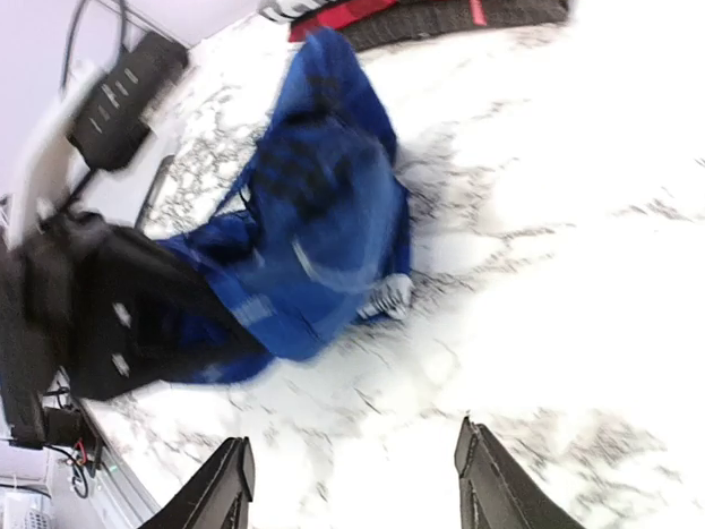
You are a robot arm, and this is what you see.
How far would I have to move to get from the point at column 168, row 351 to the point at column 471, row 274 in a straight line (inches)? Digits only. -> 6.5
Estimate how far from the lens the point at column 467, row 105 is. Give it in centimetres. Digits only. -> 25.3
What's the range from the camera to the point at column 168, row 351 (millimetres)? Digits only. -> 150
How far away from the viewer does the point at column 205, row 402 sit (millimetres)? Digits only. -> 318
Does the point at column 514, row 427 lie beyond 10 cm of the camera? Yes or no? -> Yes.
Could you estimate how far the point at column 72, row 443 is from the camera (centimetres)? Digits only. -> 44.7
